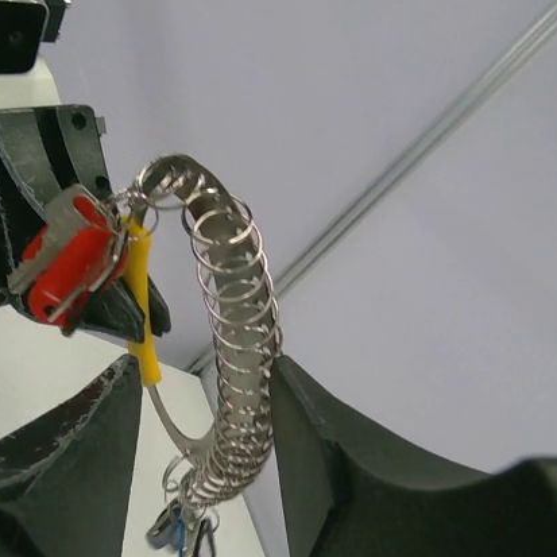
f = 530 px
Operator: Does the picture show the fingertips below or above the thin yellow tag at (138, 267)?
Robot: below
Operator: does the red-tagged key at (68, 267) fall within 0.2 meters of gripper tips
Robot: yes
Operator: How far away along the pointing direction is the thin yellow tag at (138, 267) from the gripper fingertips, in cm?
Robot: ~6.8 centimeters
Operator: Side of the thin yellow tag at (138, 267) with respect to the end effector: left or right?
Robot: left
